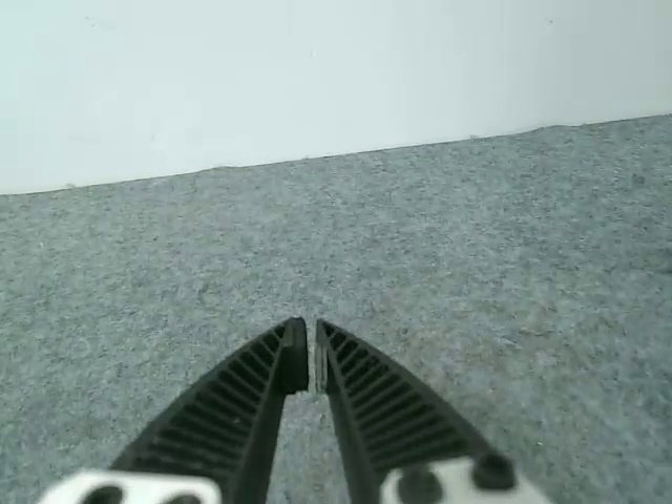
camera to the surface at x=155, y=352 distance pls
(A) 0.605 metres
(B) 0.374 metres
B

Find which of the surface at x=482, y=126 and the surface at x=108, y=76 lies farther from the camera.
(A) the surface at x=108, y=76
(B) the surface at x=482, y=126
B

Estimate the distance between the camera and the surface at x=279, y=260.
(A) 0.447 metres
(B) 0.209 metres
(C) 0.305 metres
A

